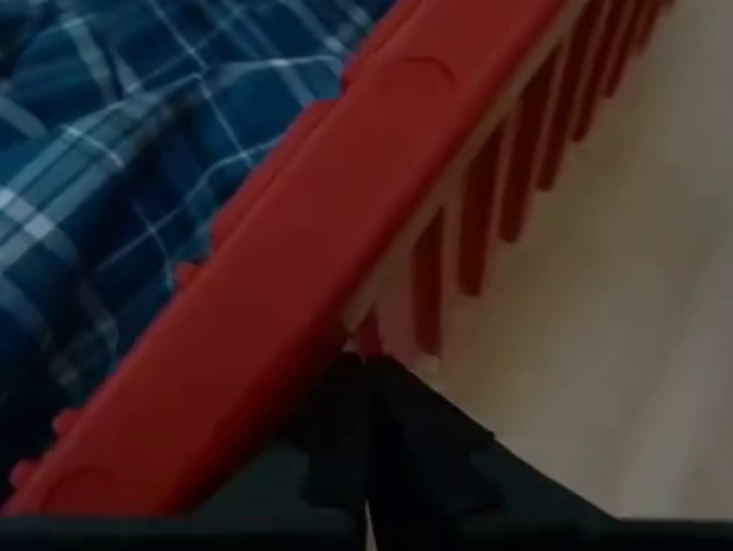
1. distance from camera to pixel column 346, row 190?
9.2 centimeters.
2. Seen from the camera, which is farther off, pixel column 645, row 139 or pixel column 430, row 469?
Pixel column 645, row 139.
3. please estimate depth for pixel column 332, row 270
8.8 centimeters.
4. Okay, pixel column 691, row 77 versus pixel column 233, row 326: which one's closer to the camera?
Pixel column 233, row 326.
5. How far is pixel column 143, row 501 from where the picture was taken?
7.8 centimeters.
